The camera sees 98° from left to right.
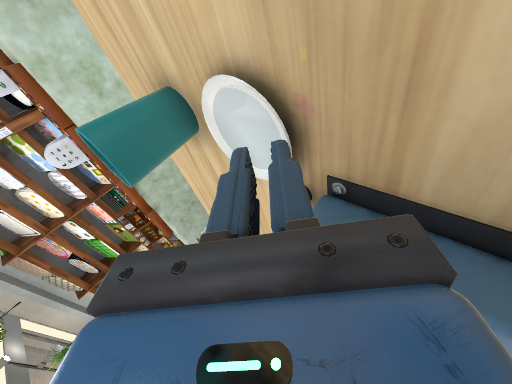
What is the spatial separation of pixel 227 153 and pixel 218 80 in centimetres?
10.5

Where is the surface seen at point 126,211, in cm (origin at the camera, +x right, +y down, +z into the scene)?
(-137.6, 20.7, 236.5)

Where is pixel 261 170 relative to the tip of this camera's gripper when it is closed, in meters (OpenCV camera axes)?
(0.002, -0.007, 0.137)

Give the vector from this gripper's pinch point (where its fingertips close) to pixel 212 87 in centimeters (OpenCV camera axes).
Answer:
(-5.1, -9.0, 8.3)

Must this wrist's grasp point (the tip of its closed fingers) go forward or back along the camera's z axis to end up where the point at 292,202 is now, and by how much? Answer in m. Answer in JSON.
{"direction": "back", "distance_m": 0.061}

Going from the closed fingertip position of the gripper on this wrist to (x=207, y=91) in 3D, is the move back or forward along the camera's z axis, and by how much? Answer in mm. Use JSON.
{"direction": "forward", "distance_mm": 92}

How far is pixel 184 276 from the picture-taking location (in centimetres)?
6.3

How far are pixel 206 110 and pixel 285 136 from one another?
11.7 centimetres

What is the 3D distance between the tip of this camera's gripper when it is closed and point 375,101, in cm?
8.6

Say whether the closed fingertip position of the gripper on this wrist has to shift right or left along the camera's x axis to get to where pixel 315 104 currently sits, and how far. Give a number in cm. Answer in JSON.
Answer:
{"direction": "right", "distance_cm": 4.4}

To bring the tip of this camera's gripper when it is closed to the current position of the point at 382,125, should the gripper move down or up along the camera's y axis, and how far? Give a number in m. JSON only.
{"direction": "up", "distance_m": 0.027}

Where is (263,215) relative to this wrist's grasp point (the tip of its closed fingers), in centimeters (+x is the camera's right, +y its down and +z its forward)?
(0.9, 6.4, 26.4)

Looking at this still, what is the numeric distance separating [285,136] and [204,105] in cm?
11.6

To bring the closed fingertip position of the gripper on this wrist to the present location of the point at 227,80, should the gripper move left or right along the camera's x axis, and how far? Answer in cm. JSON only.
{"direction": "left", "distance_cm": 3.2}

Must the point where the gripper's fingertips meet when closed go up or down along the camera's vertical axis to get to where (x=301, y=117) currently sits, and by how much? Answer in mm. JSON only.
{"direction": "up", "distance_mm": 47}

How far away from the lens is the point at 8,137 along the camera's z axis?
8.863ft

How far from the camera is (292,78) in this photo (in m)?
0.18

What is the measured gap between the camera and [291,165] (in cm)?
11.3

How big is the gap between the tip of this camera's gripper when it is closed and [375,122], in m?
0.09

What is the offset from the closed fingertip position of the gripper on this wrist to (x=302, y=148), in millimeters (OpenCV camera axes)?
(43, -24, 76)
